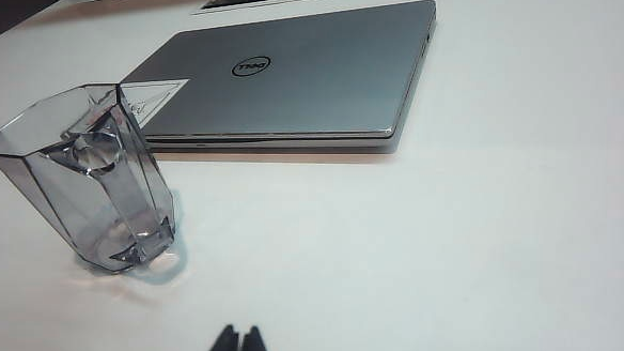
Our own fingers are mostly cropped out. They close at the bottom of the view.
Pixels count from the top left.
1. If I wanted my jaws lined up with the laptop at 305,72, how far would I slide sideways?
Right 1.7 cm.
2. How much more must the gripper move forward for its fingers to be level with the laptop at 305,72?
Options: 160.7 cm | 34.5 cm | 74.5 cm
34.5 cm
